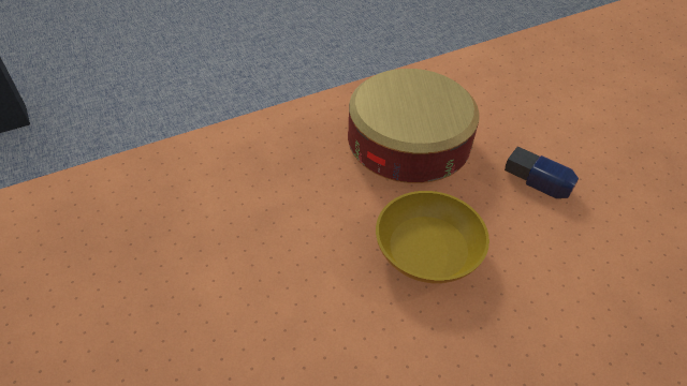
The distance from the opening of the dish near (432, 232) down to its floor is 13mm.
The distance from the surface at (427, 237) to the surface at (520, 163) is 82mm.
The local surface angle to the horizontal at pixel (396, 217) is 54 degrees.
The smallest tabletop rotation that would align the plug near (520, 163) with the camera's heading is 55 degrees.
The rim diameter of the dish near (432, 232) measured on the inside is 60mm.
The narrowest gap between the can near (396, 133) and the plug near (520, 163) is 24mm.
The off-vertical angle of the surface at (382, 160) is 0 degrees.
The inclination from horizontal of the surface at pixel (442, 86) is 0 degrees.
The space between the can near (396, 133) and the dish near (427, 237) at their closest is 19mm.
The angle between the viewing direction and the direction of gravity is 42 degrees.
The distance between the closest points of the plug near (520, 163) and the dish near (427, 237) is 53mm.
